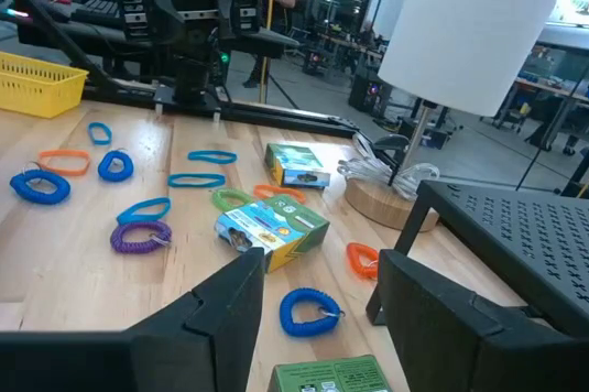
The planar move that aligns the end effector with the small green box @ (342,378) is 0.8 inches right and 5.0 inches down.
The remaining forward travel before the fingers are even with the small green box @ (342,378) is 2.9 inches.
The lateral offset of the small printed box @ (293,163) from the gripper fingertips is 0.5 inches left.
The axial distance from the jaws to the small printed box @ (293,163) is 16.4 inches.
